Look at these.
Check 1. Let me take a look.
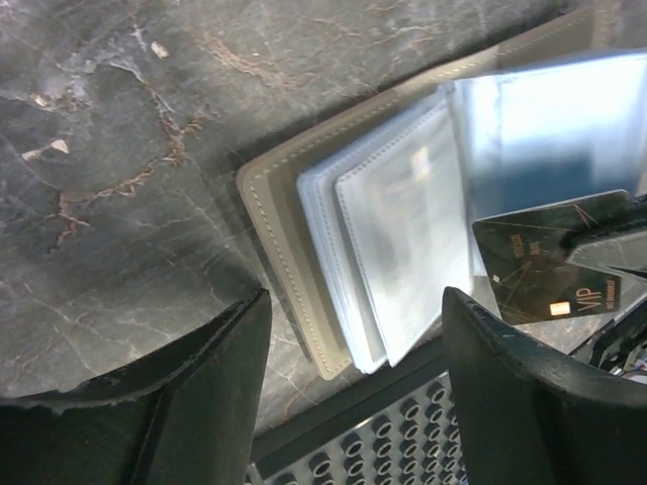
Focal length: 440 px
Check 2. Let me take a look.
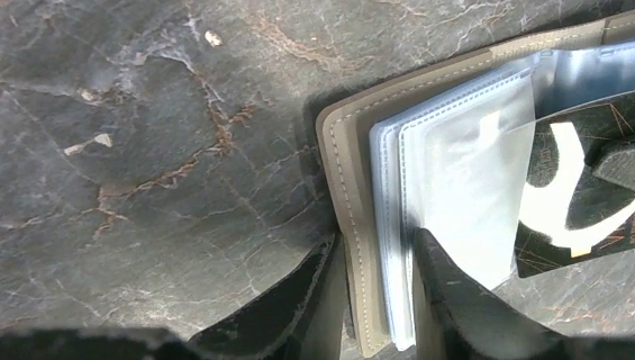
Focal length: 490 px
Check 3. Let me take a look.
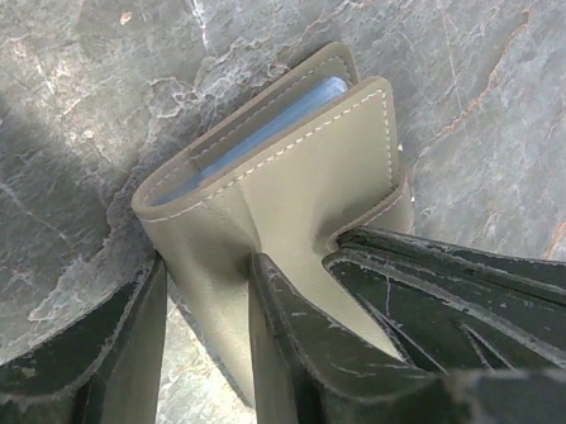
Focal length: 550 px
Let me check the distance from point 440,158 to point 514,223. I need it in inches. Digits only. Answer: 2.9
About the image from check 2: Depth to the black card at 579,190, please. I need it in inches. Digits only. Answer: 6.5
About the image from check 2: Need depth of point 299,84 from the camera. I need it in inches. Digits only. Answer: 4.8
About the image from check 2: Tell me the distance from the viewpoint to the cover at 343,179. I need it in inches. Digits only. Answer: 5.3
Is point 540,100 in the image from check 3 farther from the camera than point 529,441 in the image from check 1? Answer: yes
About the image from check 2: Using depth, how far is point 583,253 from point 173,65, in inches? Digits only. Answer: 6.6
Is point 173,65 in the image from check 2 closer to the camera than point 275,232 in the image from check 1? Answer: yes
